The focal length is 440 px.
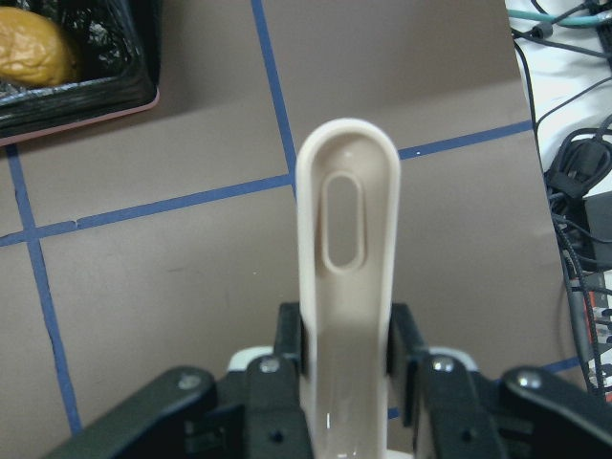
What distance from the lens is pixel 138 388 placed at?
0.377m

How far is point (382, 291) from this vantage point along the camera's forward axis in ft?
0.469

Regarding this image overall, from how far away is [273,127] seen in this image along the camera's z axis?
41.0 centimetres

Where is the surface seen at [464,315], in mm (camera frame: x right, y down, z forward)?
(142, 80, 409)

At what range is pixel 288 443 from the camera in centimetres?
7.9

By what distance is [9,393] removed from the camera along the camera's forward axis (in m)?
0.369

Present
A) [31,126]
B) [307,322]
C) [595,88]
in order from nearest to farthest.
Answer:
1. [307,322]
2. [31,126]
3. [595,88]

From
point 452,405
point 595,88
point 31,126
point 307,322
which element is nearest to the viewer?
point 452,405

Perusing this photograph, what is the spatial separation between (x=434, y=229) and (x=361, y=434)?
0.280m

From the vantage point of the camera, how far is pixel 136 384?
378mm

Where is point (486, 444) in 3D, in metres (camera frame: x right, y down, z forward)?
(0.031, 0.038, 0.078)

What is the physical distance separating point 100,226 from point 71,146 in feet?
0.250

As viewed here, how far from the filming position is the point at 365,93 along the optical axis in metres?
0.419

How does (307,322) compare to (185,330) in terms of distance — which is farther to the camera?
(185,330)

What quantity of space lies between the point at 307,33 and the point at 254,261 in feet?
0.719

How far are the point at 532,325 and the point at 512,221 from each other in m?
0.100

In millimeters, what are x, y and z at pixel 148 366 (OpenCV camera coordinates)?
(-139, 119, 380)

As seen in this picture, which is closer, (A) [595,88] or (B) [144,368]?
(B) [144,368]

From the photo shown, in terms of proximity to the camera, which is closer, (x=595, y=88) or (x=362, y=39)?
(x=362, y=39)

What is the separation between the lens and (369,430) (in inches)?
6.33

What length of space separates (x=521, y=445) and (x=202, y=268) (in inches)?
12.75

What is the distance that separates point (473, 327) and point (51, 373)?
0.374 metres

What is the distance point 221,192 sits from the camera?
400 mm
